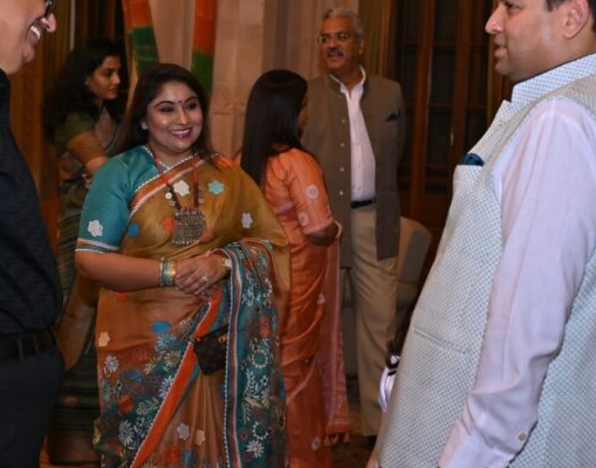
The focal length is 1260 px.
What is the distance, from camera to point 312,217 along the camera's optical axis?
14.9ft

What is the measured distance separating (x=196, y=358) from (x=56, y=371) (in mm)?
1159

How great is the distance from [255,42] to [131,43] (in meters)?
1.59

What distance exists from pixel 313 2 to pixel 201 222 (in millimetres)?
4702

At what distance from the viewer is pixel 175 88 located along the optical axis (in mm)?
3571

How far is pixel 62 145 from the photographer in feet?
16.6

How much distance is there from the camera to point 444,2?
311 inches

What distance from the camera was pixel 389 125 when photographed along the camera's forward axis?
18.5 ft

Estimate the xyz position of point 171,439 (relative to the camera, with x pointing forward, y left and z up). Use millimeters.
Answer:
(3402, 342, -556)

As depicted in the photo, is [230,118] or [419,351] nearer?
[419,351]

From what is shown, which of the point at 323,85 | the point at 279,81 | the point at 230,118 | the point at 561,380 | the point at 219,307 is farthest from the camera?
the point at 230,118

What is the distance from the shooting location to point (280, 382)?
3.62 metres

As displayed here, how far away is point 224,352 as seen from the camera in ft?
11.3

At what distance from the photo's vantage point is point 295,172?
4.48 meters

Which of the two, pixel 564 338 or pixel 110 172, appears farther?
pixel 110 172

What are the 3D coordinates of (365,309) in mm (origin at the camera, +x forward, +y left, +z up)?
(5519, -295, -329)

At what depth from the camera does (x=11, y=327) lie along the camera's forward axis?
216 centimetres

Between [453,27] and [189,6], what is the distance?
5.40 ft

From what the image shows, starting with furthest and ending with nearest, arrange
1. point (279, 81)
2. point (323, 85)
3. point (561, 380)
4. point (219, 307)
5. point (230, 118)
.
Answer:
point (230, 118), point (323, 85), point (279, 81), point (219, 307), point (561, 380)

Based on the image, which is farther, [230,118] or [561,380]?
[230,118]

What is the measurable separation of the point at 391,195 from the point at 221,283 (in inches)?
85.2

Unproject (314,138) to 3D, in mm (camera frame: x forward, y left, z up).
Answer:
(5583, -72, 420)

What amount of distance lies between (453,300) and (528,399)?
218 millimetres
